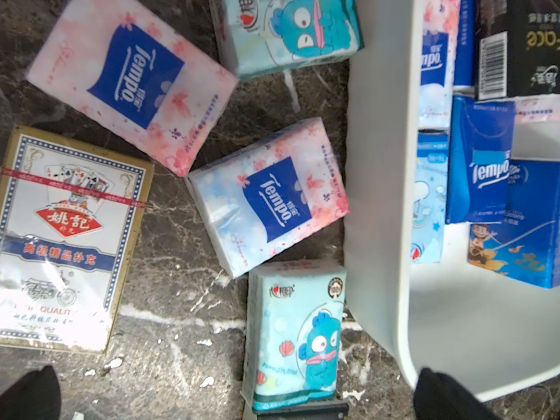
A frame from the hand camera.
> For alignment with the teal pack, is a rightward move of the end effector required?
Yes.
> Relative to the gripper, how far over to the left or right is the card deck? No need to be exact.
0.08 meters to the left.
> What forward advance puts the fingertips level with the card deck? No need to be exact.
About 0.07 meters.
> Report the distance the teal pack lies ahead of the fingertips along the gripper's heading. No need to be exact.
About 0.07 meters.
